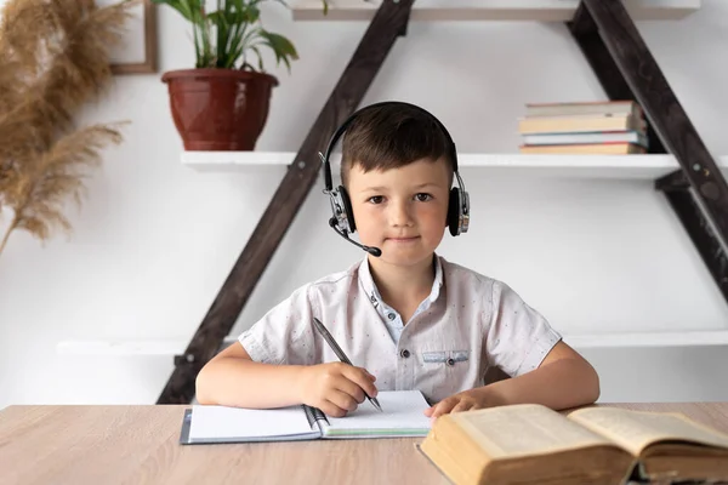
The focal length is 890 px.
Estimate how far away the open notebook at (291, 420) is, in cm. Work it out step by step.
Endpoints: (183, 423), (425, 412)
True size ≈ 29.0 cm
Size in the image = sqrt((425 - 183)^2 + (423 - 412)^2) = 242 px
Depth = focal length * true size / size in the image = 890 * 29.0 / 242 = 106.7 cm
